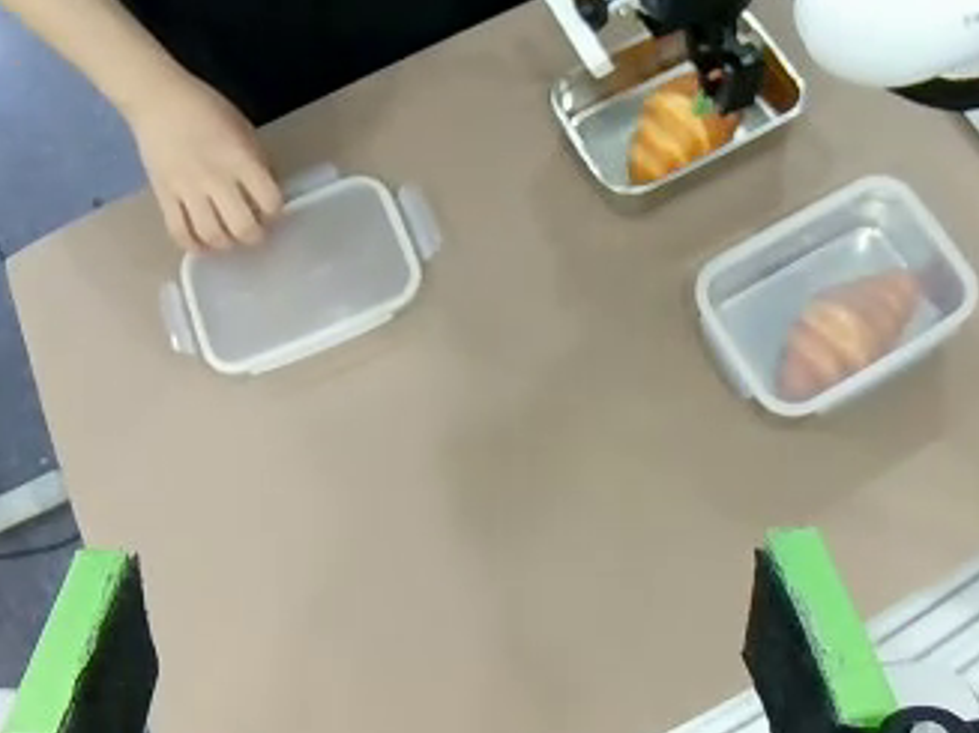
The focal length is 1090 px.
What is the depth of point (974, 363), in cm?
76.1
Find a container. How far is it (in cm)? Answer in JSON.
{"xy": [866, 228], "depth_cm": 81.1}
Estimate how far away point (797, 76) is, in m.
0.838
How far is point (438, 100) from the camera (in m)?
0.929
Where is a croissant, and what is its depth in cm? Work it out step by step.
Position in the image: (854, 324)
Endpoints: (823, 294), (866, 366)
Size in pixels = √((866 - 823)² + (366 - 294)²) = 84 px
Actual size ≈ 6.1 cm
Depth = focal length · actual size / size in pixels = 1090 · 6.1 / 84 = 79.2 cm
